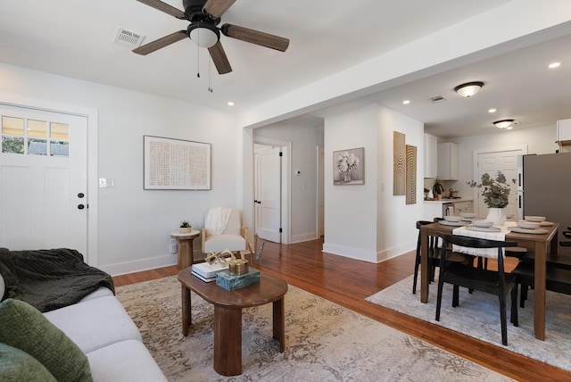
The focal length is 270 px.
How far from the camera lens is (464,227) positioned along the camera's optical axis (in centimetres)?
258

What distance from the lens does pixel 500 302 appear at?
1.98m

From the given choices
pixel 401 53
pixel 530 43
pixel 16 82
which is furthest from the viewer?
pixel 16 82

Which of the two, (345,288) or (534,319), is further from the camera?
(345,288)

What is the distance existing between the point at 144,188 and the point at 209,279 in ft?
7.80

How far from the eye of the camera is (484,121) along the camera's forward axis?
17.1ft

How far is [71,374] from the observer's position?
89 cm

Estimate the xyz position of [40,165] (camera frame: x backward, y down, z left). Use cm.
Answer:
(-310, -29, 282)

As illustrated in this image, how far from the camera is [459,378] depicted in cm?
164

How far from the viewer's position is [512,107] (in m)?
4.28

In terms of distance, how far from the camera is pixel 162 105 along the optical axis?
393cm

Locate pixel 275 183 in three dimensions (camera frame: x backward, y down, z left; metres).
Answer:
(-5.73, -0.16, 0.22)

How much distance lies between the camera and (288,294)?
9.50 feet

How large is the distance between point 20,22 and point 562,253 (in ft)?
20.8

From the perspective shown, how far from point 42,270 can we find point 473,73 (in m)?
4.57

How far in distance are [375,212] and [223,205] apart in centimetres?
247

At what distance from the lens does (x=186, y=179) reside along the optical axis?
13.5 feet

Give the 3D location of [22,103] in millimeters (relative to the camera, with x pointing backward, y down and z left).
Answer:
(-2977, -961, 2902)

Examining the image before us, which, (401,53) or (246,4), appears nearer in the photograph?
(246,4)

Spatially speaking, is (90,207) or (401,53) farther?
(90,207)

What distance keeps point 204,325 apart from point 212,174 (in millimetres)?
2628

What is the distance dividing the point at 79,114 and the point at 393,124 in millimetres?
4482

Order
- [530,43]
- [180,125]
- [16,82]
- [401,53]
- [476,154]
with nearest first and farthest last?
1. [530,43]
2. [401,53]
3. [16,82]
4. [180,125]
5. [476,154]
